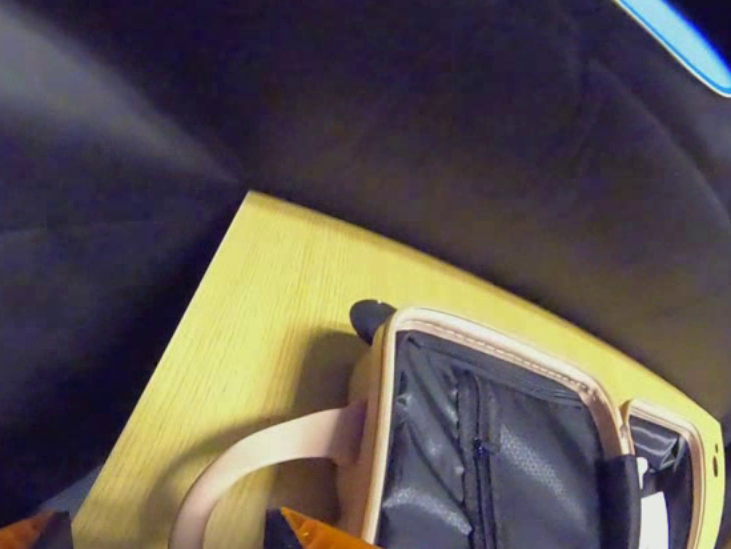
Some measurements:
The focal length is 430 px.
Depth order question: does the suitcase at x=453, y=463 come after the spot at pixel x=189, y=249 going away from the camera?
No.
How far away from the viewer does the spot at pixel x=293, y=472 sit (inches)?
8.2in.
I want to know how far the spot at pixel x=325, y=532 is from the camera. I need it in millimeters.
118mm.
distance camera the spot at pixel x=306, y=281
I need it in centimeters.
33.7cm.
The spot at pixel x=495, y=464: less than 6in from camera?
No.
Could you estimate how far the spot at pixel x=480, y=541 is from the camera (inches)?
7.4in.
